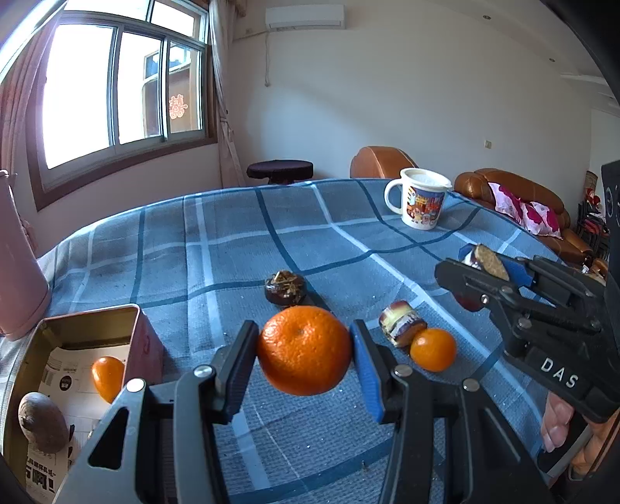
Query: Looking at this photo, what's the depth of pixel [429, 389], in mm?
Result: 64
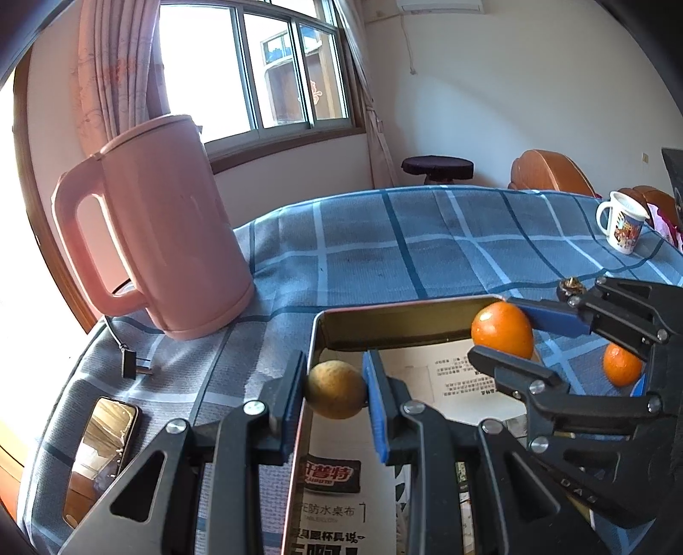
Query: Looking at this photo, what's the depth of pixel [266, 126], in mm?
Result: 1241
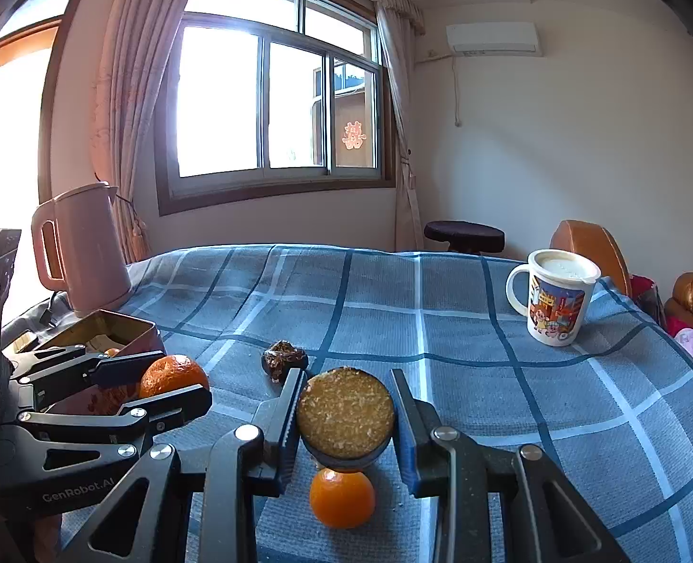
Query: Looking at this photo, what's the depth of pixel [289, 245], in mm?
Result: 476
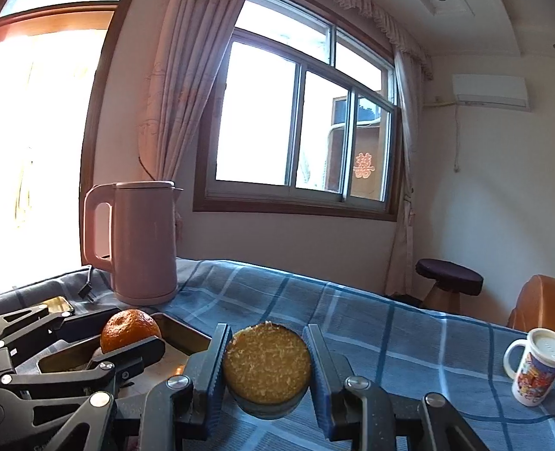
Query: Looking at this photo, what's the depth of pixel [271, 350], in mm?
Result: 89
